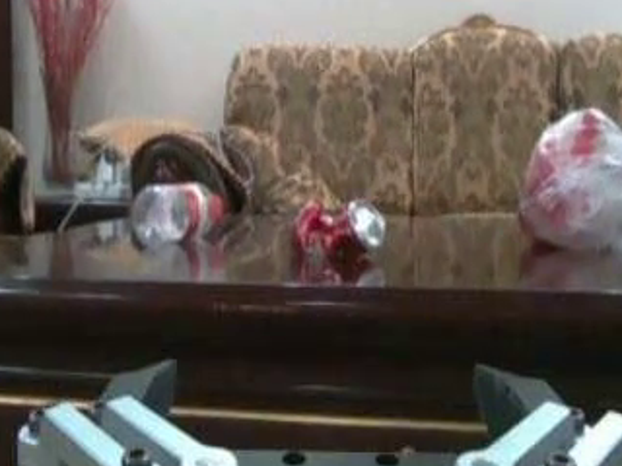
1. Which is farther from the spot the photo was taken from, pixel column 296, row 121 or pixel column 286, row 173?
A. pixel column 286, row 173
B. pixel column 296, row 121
B
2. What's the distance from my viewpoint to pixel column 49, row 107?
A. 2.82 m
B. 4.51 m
A
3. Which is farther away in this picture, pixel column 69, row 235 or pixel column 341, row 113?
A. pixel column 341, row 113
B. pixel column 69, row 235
A
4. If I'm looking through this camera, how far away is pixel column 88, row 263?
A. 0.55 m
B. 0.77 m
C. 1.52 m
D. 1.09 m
B
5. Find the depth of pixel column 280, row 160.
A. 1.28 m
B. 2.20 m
B
